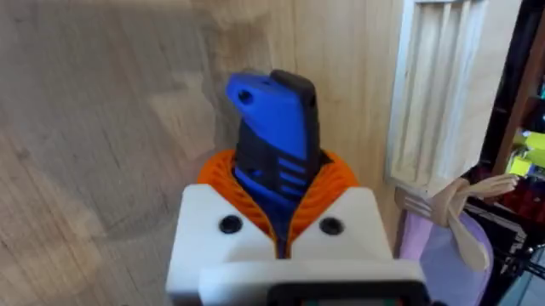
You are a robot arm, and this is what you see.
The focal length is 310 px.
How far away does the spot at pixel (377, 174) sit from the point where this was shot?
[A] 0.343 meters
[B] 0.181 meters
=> [A] 0.343 meters
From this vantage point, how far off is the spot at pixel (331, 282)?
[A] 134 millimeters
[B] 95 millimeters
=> [B] 95 millimeters
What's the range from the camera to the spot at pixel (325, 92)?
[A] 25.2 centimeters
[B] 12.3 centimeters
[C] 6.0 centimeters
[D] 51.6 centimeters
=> [A] 25.2 centimeters
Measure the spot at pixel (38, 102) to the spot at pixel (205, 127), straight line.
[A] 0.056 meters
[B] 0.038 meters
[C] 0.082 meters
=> [C] 0.082 meters
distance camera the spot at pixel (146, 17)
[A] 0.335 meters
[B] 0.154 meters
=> [B] 0.154 meters
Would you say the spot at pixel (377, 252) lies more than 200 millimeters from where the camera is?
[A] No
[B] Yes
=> [A] No
